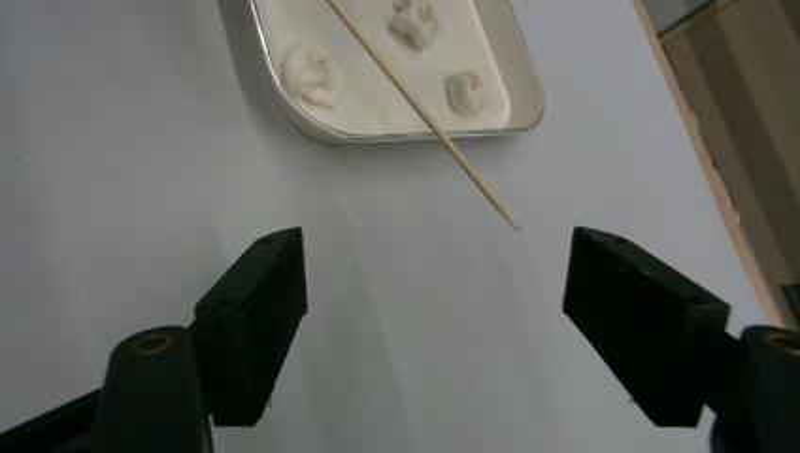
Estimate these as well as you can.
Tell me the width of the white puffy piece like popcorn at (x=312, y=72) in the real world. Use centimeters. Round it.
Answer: 2 centimeters
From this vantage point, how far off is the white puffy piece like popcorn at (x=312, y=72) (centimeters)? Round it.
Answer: 15 centimeters
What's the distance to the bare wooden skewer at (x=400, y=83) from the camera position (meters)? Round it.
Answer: 0.17 meters
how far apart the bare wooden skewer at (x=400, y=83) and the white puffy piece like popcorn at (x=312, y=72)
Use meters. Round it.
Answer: 0.04 meters
